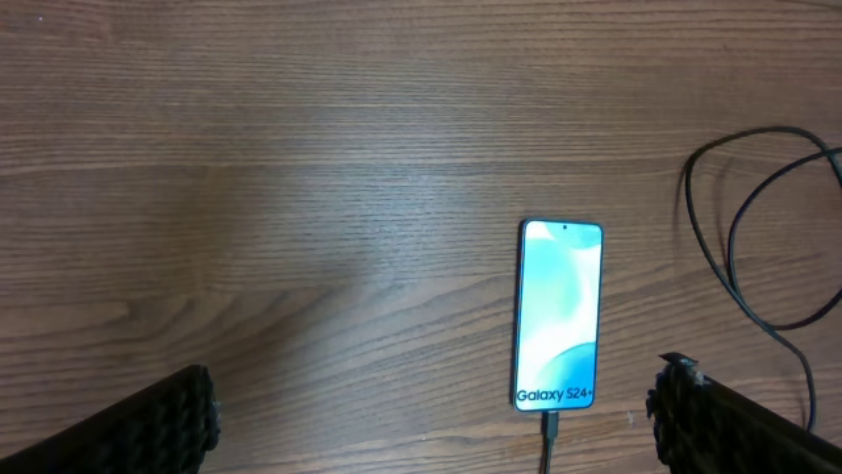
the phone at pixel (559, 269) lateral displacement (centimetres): 11.4 right
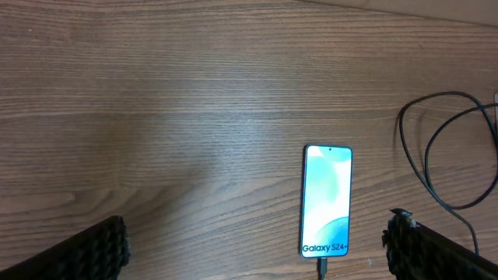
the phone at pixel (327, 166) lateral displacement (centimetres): 11.1 right
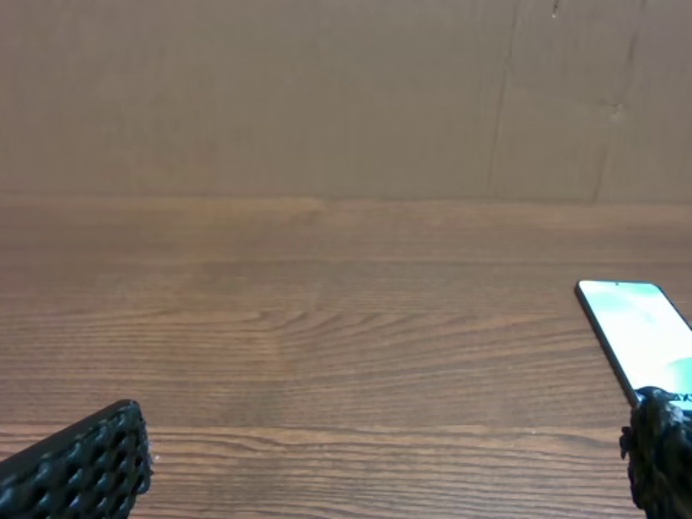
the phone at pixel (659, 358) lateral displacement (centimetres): 21.4 right
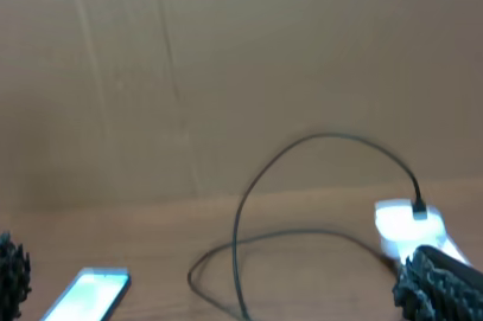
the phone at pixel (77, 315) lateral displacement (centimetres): 16.8 left
